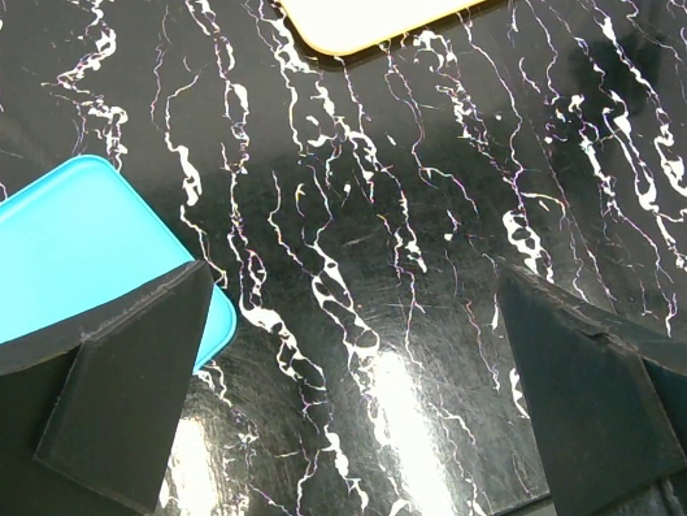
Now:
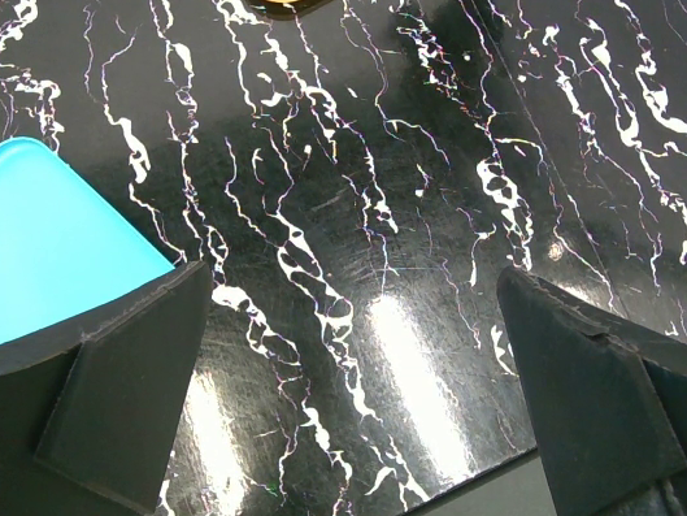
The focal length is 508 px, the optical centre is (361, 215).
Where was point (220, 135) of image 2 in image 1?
[267, 169]
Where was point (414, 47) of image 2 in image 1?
[451, 104]
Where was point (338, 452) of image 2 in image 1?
[355, 480]
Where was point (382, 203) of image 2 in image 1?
[413, 243]
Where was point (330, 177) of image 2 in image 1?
[366, 215]
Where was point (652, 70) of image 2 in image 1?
[670, 142]
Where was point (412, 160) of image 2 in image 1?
[443, 206]
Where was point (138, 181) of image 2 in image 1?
[189, 203]
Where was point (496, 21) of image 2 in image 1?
[526, 87]
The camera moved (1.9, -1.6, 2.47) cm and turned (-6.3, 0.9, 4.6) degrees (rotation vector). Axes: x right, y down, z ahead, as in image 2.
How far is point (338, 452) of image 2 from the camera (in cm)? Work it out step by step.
Match in image 1: (355, 480)
Lens distortion: small
With the camera's turn undone = (355, 480) rotated by (6.3, -0.9, -4.6) degrees = (366, 413)
Parallax in y = 413 - 452 = -39 px
Pixels from centre = 413 - 215 = 198 px
Depth = (focal length · move down - pixels from centre · move ahead) / parallax = (508 · (-1.6) - 198 · 2.47) / (-39) = (-812.8 - 489.06) / (-39) = -1301.86 / (-39) = 33.4 cm
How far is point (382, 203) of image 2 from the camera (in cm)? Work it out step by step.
Match in image 1: (413, 243)
Lens distortion: small
With the camera's turn undone = (413, 243) rotated by (6.3, -0.9, -4.6) degrees = (405, 183)
Parallax in x = 405 - 382 = 23 px
Pixels from centre = 405 - 361 = 44 px
Depth = (focal length · move right - pixels from centre · move ahead) / parallax = (508 · 1.9 - 44 · 2.47) / 23 = (965.2 - 108.68) / 23 = 856.52 / 23 = 37.2 cm
